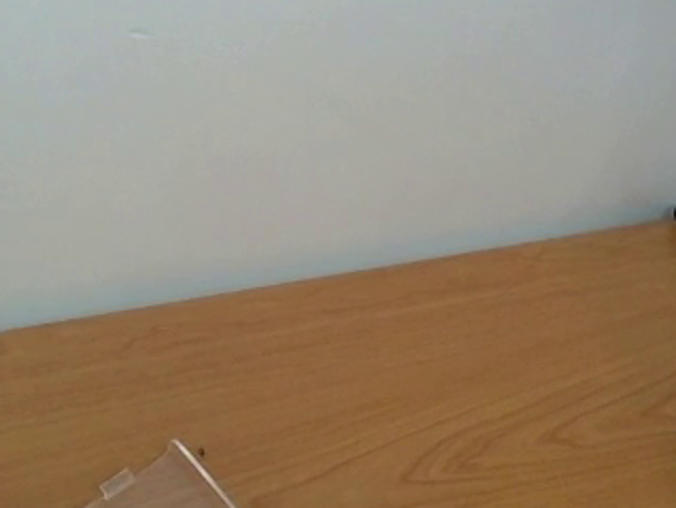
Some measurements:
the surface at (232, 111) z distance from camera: 53.8 cm
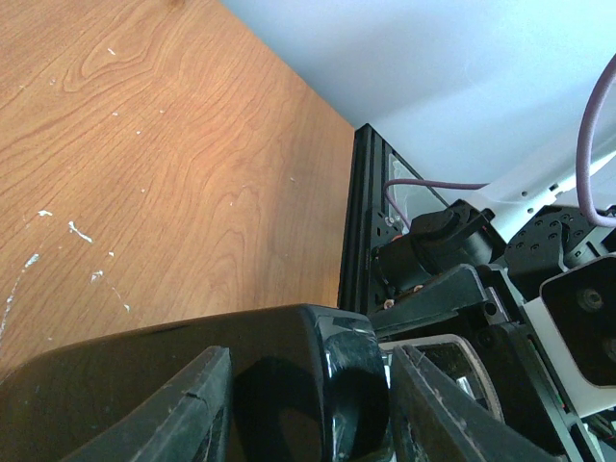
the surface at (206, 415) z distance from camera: 7.4 cm
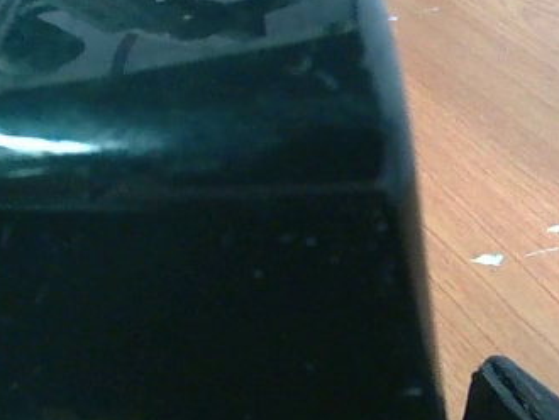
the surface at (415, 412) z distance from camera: 6.5 cm
